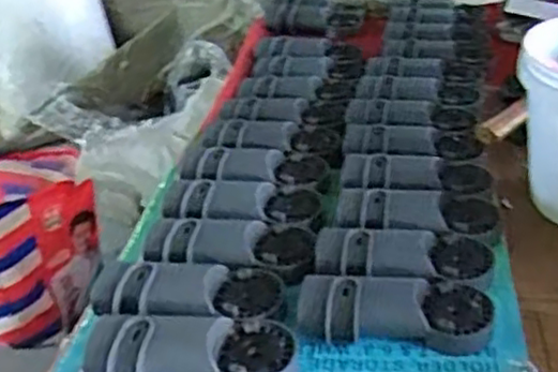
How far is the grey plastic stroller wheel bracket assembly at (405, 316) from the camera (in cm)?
61.7
